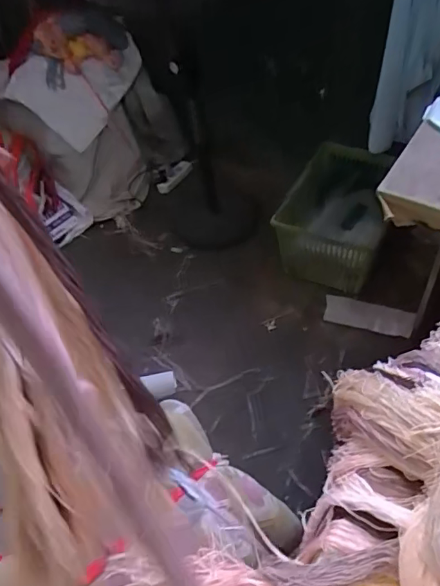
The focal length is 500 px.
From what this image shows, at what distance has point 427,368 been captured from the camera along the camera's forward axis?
56.7 cm

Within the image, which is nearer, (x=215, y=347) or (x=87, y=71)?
(x=215, y=347)

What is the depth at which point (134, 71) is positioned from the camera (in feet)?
5.74

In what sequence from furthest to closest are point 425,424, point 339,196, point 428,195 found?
1. point 339,196
2. point 428,195
3. point 425,424

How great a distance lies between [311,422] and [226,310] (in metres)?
0.42

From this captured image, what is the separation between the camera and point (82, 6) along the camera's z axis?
151.1 centimetres

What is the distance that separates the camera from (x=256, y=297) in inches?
58.75

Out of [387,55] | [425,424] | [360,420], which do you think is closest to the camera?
[425,424]

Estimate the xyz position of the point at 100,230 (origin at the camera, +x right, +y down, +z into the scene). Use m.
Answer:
(-0.396, -0.206, 1.743)

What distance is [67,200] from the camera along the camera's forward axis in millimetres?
1764

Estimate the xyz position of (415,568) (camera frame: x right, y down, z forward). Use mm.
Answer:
(177, 251, 423)

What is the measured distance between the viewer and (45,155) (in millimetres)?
1797

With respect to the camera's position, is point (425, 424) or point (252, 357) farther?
point (252, 357)

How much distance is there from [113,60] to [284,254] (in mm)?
855

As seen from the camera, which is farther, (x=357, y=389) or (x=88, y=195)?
(x=88, y=195)

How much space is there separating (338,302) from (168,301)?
0.51 meters

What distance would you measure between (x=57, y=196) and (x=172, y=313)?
2.098 feet

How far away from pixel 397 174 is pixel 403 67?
70.2cm

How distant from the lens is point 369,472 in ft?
1.64

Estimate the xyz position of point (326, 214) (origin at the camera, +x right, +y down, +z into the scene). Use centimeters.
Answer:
(33.3, -24.2, 152.9)

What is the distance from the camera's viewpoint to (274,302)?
1.47 m

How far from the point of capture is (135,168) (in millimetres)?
1746

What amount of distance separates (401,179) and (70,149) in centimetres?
128.9
